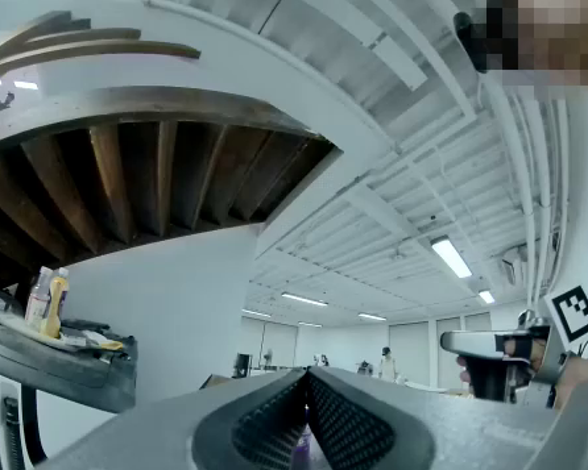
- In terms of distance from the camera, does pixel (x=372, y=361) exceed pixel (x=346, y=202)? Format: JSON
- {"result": true}
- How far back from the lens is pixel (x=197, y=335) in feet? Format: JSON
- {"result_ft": 5.1}
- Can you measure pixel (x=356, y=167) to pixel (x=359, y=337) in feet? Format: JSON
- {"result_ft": 20.4}
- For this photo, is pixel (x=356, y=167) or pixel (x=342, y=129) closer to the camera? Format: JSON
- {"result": "pixel (x=342, y=129)"}
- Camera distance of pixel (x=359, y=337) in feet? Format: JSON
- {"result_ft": 19.3}
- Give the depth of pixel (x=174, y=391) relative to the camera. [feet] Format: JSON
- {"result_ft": 4.0}
